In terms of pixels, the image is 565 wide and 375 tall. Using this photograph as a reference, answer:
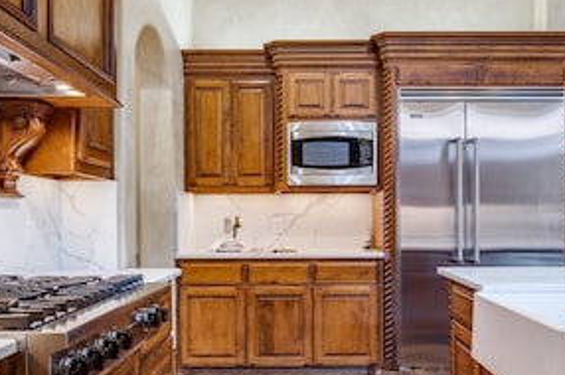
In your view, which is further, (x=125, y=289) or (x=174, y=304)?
(x=174, y=304)

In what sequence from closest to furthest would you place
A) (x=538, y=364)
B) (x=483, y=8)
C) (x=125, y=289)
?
(x=538, y=364), (x=125, y=289), (x=483, y=8)

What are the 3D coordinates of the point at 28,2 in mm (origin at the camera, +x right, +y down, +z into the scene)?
(-731, -529, 1657)

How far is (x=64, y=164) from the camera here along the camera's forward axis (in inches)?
95.4

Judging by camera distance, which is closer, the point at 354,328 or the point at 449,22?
the point at 354,328

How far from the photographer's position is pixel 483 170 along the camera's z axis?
4.01 meters

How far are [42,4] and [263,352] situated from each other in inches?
117

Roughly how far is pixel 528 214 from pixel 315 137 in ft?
5.66

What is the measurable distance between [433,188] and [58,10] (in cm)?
293

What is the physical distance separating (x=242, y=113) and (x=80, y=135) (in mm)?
2182

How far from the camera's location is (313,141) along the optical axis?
14.3 ft

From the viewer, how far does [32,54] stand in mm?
1684

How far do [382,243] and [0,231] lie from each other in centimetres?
275

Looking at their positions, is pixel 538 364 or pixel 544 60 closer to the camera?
pixel 538 364

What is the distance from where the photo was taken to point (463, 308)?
96.0 inches

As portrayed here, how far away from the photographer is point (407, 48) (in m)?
4.14

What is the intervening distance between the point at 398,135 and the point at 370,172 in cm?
39

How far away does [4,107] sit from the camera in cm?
232

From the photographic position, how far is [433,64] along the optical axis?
4137 mm

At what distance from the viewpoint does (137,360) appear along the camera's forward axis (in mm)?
2137

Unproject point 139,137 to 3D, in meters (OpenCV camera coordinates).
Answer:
(-1.06, -0.36, 4.16)

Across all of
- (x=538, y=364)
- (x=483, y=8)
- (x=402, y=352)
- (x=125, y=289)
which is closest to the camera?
(x=538, y=364)

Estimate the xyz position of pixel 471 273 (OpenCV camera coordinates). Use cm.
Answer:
(92, 42, 259)
